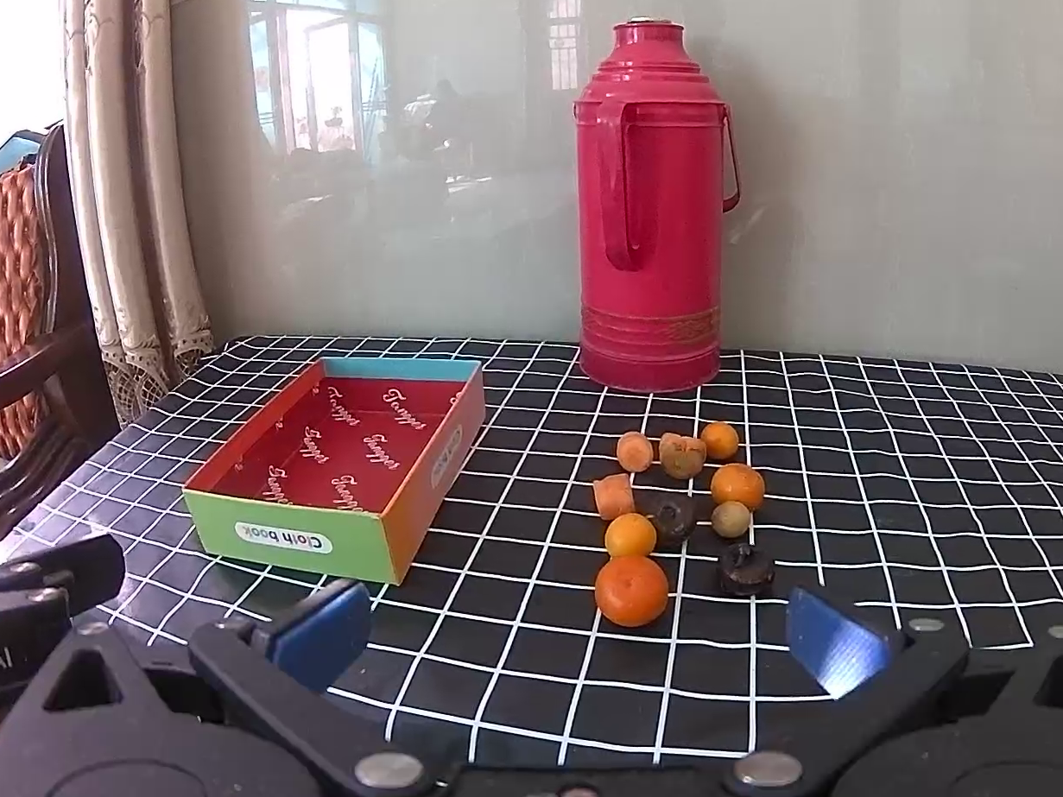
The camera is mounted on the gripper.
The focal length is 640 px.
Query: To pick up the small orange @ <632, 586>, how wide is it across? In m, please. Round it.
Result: My estimate is 0.04m.
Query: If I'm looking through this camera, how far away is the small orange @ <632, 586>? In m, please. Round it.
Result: It's roughly 0.35m from the lens.
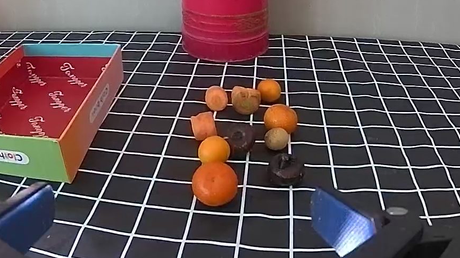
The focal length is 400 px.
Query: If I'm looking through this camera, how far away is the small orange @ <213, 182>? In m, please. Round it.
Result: It's roughly 0.35m from the lens.
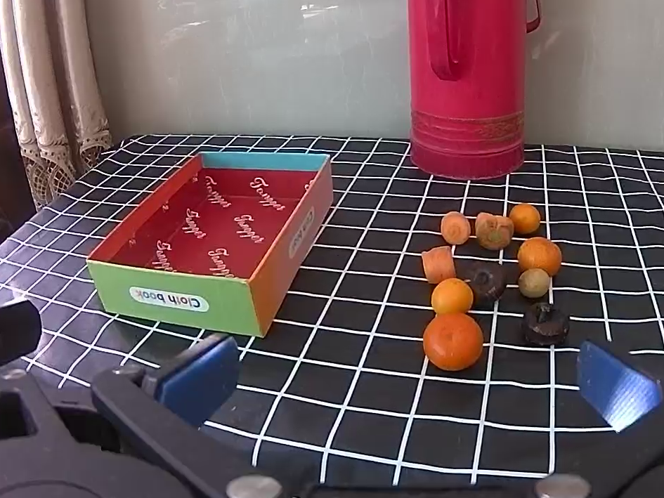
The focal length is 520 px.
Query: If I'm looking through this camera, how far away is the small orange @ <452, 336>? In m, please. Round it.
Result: It's roughly 0.35m from the lens.
